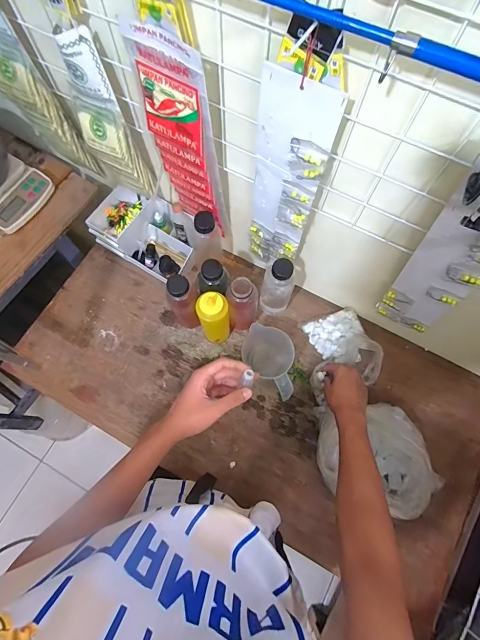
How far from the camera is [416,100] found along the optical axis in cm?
34.9

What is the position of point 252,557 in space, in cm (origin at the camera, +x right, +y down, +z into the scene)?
(1.5, 28.0, 40.8)

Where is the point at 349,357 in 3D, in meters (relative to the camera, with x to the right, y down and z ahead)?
(0.234, 0.080, 0.738)

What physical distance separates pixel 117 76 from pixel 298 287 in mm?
526

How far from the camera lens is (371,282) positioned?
720 mm

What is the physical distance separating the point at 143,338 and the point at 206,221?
0.299 m

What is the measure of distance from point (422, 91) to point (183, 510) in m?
0.510

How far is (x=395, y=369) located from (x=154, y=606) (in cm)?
64.0

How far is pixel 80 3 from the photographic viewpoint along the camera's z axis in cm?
43.5

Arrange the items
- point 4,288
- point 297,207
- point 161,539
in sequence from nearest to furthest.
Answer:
point 161,539
point 297,207
point 4,288

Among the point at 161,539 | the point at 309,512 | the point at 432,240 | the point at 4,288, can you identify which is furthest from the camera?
the point at 4,288

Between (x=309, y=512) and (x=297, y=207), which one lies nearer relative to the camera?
(x=297, y=207)

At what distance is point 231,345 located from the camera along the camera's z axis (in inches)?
30.90

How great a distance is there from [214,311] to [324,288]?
29.3 cm

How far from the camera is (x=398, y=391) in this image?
751mm

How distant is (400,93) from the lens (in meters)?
0.352

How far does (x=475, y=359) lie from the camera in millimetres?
709

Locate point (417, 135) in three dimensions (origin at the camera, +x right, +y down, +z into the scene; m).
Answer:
(0.193, -0.201, 0.377)

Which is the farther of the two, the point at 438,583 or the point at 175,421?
the point at 438,583

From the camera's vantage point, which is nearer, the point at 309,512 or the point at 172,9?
the point at 172,9

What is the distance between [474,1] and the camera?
0.269 m

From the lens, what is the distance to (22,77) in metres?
0.561

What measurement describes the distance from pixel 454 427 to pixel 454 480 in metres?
0.105
